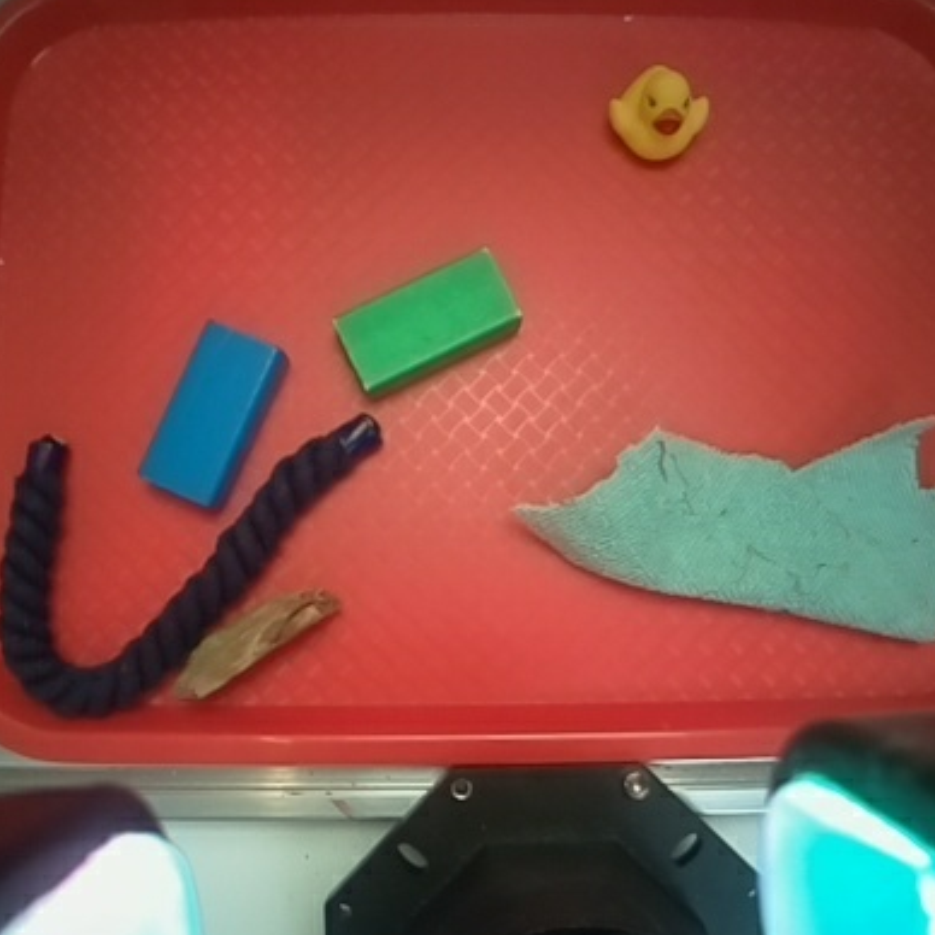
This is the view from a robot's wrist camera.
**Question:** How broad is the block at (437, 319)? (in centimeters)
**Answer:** About 3.2 cm

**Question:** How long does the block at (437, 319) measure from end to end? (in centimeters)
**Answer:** About 6.2 cm

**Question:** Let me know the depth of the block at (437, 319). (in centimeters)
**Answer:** About 28.1 cm

